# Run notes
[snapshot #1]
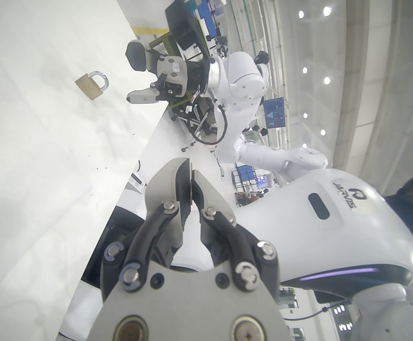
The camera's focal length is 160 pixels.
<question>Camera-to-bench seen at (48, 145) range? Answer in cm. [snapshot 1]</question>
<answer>22.8 cm</answer>
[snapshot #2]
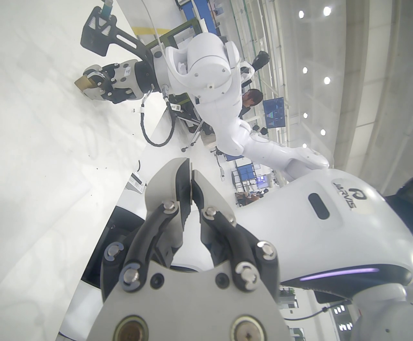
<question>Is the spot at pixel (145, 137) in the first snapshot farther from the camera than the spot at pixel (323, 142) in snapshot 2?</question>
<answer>no</answer>
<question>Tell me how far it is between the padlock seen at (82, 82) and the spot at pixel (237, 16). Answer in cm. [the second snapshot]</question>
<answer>592.2 cm</answer>
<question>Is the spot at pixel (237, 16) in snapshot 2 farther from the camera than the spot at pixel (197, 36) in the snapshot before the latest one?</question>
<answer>yes</answer>
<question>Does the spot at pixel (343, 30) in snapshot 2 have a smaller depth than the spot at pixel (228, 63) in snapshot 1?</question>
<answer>no</answer>
